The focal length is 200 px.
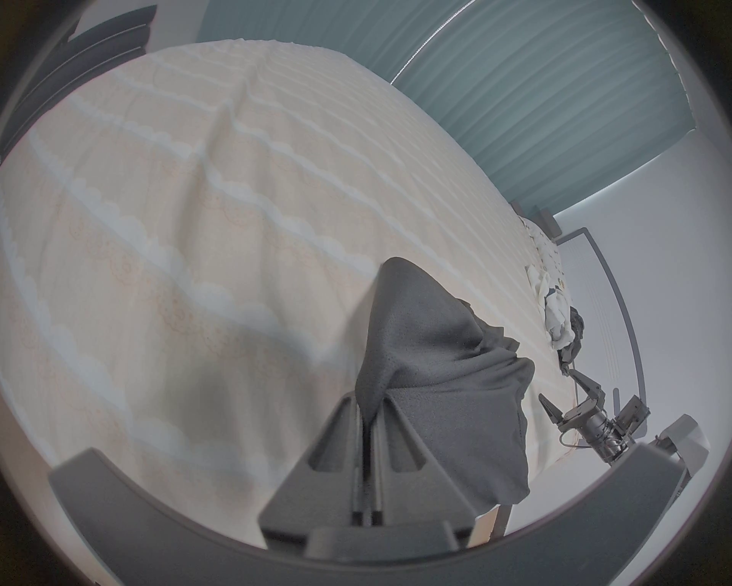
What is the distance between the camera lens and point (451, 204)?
0.342 metres

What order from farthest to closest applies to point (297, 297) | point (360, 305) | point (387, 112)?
point (387, 112) → point (360, 305) → point (297, 297)

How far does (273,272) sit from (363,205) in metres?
0.119

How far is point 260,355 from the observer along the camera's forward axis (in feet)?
0.311

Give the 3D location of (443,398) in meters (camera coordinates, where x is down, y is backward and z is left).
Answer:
(0.093, -0.155, -0.069)

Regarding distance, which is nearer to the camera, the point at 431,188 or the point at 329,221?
the point at 329,221

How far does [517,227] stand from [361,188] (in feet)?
3.556

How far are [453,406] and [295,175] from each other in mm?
253

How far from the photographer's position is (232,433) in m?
0.072

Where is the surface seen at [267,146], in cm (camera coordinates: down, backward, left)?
(-13.7, -14.7, 9.1)

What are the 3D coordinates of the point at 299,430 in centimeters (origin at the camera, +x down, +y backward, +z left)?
(7.4, -9.1, 3.5)

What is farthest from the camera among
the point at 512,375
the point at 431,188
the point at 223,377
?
the point at 431,188

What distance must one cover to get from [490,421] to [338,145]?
0.379m

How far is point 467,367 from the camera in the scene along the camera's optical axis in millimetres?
186

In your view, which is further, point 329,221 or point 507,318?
point 507,318

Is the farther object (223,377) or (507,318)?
(507,318)

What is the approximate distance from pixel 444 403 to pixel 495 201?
0.924 metres

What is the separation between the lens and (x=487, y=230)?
1.400 feet

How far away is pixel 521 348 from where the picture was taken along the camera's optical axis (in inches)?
12.78

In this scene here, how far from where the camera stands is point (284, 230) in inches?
5.17

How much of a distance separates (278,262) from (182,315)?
64 millimetres

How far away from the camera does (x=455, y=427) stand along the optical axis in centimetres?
15.0

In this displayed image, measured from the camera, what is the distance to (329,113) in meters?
0.227
